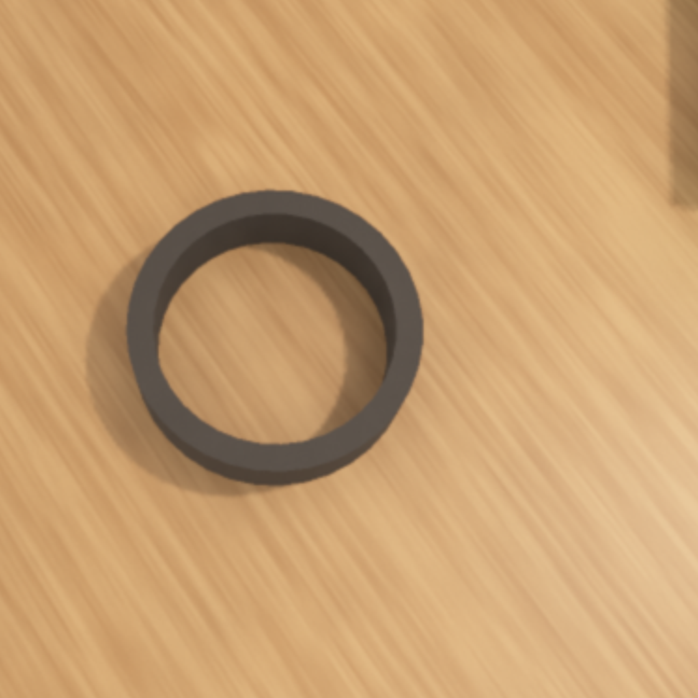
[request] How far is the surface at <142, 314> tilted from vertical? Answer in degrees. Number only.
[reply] 89
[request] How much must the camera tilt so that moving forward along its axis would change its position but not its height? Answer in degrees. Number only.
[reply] 71
